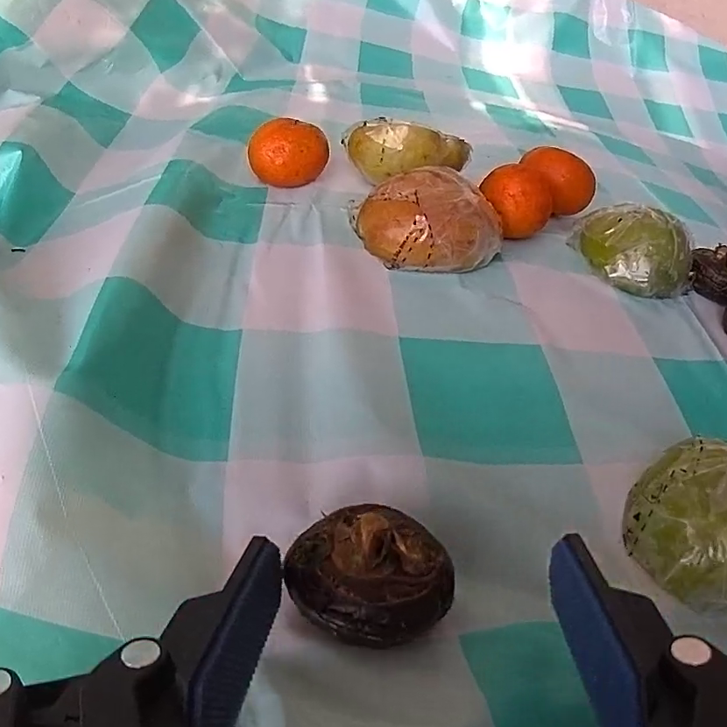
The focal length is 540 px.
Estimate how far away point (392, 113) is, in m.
0.37
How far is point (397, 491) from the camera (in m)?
0.15
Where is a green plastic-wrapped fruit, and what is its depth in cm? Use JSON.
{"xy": [709, 515], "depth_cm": 13.9}
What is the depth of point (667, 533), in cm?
14.4
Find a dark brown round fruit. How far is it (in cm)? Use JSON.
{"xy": [369, 574], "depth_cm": 11.5}
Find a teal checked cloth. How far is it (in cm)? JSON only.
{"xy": [92, 356], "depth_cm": 13.3}
